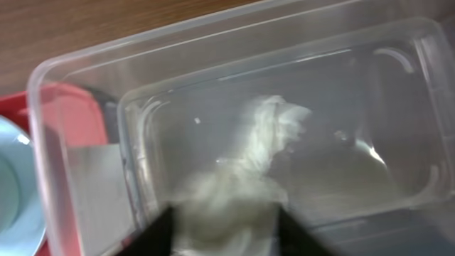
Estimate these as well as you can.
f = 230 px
Teleop check: in the wrist view, should I jog up or down to line up with the light blue plate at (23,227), and how far? Reply in plain English.

Moving 4.8 in down aligns it.

lateral delta fingertips to the light blue plate
Reply in plain English.

8.3 in to the left to line up with the light blue plate.

Give the along-axis distance from the fingertip plane to the light blue plate. Reply in plain English.

3.9 in in the pointing direction.

